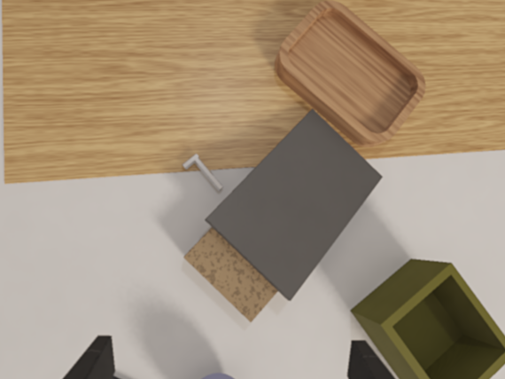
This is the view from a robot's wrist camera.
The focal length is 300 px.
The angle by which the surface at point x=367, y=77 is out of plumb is 90°.
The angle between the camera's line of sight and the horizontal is 76°.
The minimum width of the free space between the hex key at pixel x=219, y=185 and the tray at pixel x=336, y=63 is 4.0 in.
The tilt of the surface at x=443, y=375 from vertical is 0°.
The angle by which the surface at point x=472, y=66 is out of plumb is 90°.
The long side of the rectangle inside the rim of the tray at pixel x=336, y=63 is 4.2 in.
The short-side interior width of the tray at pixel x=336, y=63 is 2.7 in.
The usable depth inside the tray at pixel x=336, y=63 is 0.4 in.
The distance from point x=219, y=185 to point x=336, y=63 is 5.9 in.
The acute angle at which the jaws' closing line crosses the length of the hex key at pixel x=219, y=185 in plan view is 48°.
